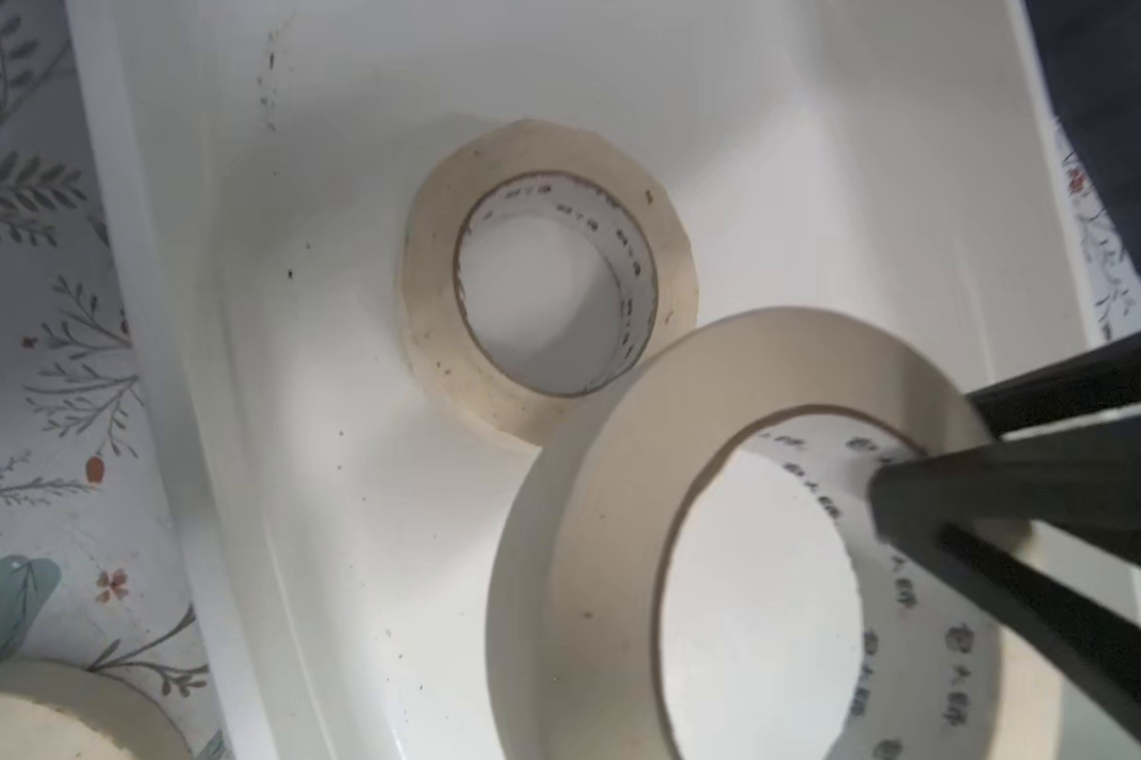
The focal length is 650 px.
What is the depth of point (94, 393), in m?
0.223
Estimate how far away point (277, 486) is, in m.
0.237
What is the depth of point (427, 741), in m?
0.251
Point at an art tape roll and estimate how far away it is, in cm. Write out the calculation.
Position in the image: (545, 170)
Opposite edges: (411, 366), (653, 178)
Size in pixels = √((653 - 411)² + (366 - 178)²) = 306 px
Real size ≈ 11.8 cm
Distance from the camera = focal length · real size / size in pixels = 650 · 11.8 / 306 = 25.1 cm
